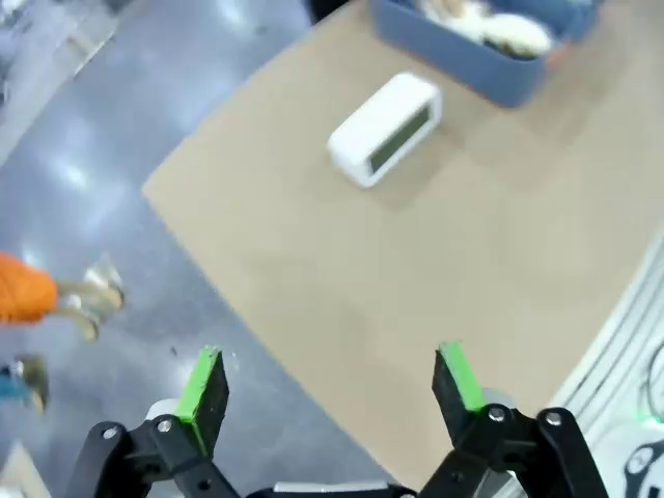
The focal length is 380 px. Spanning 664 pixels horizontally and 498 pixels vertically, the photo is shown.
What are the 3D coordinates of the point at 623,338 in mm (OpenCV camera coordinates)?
(331, 96, 329)

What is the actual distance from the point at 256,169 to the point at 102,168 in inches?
67.29

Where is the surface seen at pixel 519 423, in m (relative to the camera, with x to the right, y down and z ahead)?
(0.055, 0.050, 0.093)

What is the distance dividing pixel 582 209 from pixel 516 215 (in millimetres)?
91

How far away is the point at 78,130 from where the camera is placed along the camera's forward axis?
1.883 meters

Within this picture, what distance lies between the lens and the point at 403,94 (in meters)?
0.389

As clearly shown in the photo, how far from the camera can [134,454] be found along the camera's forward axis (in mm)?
85

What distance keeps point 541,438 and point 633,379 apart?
1.271 ft

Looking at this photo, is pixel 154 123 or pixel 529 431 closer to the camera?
pixel 529 431

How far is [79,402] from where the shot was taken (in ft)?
4.502

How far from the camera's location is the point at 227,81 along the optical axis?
5.543ft

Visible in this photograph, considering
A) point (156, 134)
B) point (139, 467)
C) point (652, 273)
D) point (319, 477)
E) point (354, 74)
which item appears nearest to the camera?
point (139, 467)

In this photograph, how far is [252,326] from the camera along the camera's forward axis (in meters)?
0.424

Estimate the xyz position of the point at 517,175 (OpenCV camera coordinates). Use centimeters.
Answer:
(22.3, -9.5, 40.9)

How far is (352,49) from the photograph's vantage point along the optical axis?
51.7cm

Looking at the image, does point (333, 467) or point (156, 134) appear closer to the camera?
point (333, 467)

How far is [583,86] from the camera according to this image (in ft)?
1.390

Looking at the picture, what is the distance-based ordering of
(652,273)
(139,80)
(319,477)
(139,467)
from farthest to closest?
(139,80) > (319,477) > (652,273) > (139,467)

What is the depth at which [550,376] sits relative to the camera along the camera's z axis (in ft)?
1.117

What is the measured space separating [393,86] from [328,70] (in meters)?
0.162

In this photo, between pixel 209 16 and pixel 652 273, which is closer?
pixel 652 273

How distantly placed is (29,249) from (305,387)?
86.25 inches

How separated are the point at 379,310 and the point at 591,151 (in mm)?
347
